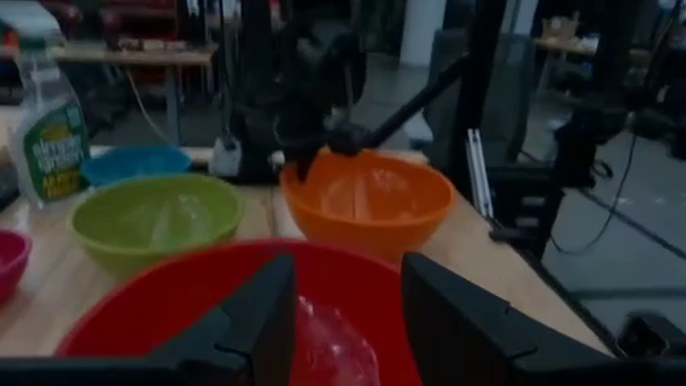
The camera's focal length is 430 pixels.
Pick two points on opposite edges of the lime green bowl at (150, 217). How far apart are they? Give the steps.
Actual size ≈ 17.2 cm
Opposite edges: (84, 245), (233, 187)
Size in the image = √((233 - 84)² + (245 - 187)²) = 160 px
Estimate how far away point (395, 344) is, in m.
0.318
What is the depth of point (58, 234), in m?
0.549
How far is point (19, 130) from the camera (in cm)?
55.0
